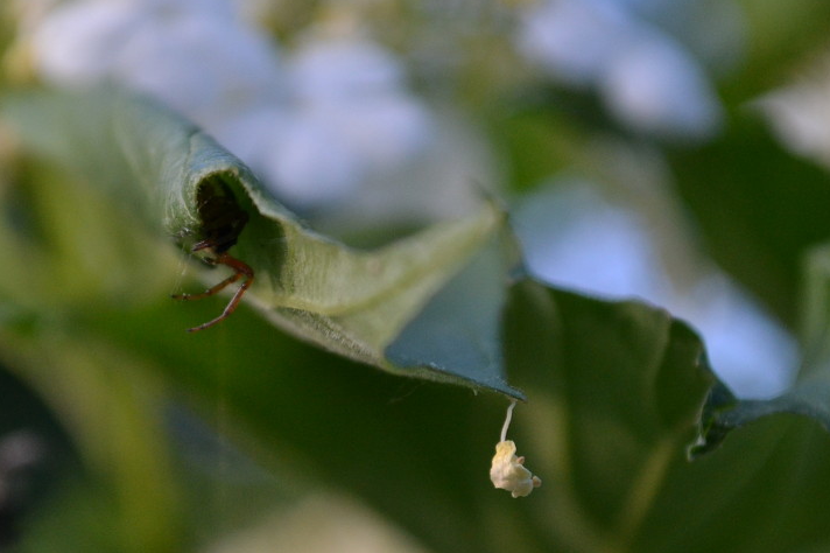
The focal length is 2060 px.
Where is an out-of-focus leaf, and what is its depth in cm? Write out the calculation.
Location: (282, 243)
Edges: (5, 100), (518, 394)
Size in the image = √((518 - 5)² + (394 - 100)²) = 591 px
True size ≈ 3.7 cm
Distance = focal length · true size / size in the image = 2060 · 3.7 / 591 = 12.9 cm
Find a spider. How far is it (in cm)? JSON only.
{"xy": [219, 244], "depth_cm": 13.4}
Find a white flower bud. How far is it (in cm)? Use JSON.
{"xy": [511, 464], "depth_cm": 12.5}
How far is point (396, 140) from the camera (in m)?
0.194
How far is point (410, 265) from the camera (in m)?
0.127
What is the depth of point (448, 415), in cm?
18.4
